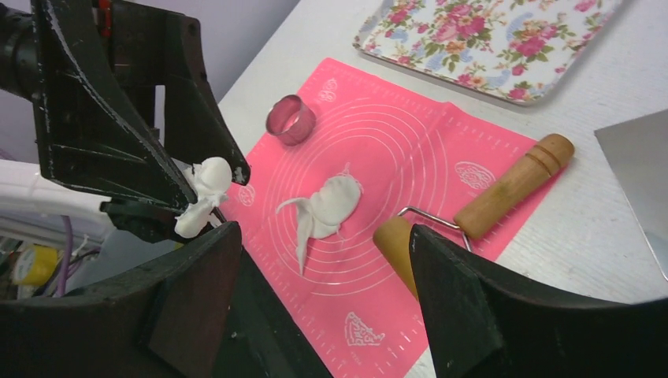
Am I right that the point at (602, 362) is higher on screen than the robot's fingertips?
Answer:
No.
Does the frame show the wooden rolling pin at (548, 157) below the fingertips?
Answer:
No.
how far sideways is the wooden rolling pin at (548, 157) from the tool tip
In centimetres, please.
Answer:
Probably 18.6 cm to the right.
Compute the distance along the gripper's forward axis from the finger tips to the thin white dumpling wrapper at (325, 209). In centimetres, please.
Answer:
Roughly 17.1 cm.
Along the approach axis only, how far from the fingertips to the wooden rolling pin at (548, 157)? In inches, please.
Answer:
Still 4.8 in.
